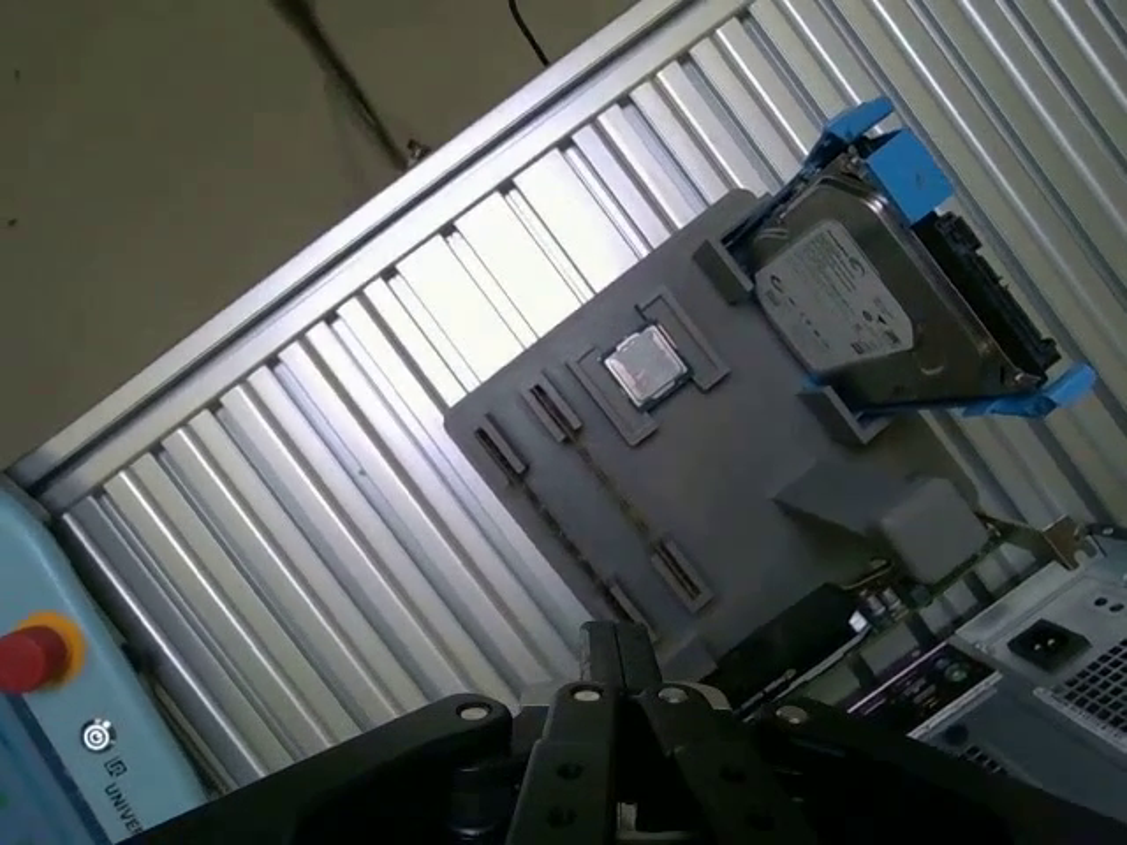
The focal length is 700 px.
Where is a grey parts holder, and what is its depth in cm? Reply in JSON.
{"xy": [705, 495], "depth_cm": 37.0}
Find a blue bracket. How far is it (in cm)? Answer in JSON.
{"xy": [909, 175], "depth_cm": 21.7}
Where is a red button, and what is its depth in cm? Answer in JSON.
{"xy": [29, 661], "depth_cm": 31.7}
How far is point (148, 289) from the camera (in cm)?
114.1
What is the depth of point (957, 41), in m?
0.374
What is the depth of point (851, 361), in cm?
31.4
